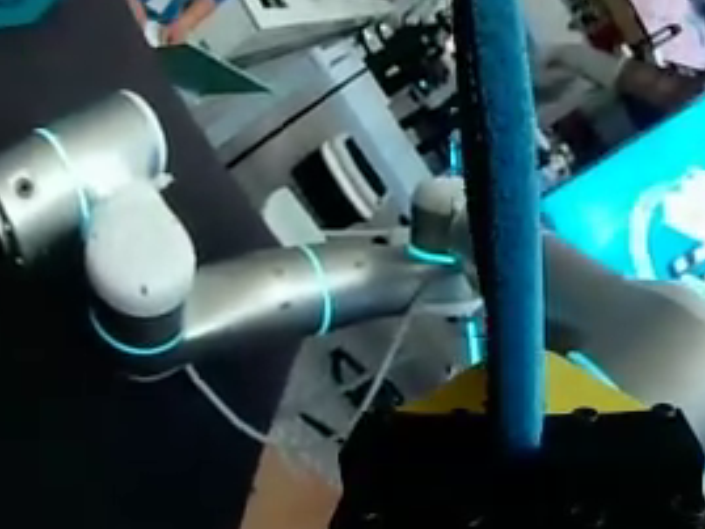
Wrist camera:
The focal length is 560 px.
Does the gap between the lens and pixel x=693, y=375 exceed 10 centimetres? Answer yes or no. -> Yes
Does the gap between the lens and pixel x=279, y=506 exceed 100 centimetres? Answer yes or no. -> Yes
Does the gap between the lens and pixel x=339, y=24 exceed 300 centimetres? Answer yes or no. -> Yes
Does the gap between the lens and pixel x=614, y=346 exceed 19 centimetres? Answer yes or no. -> Yes
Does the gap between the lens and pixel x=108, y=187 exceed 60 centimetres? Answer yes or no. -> No
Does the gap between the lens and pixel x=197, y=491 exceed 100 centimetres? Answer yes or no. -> No
